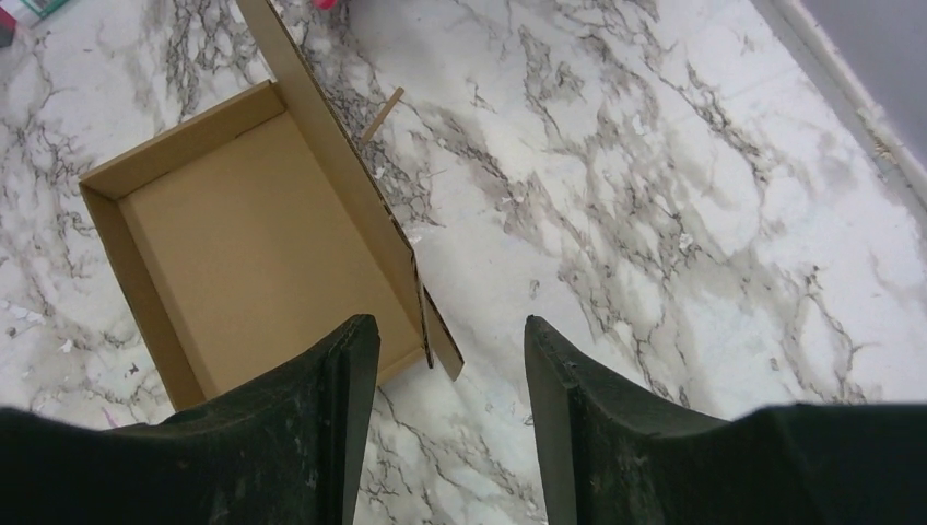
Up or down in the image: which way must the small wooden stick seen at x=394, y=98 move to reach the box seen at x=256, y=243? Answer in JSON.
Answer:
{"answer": "down"}
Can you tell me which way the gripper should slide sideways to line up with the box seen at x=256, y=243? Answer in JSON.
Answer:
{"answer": "left"}
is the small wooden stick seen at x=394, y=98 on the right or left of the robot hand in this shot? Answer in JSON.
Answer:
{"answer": "left"}
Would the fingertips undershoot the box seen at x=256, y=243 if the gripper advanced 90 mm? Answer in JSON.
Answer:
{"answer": true}
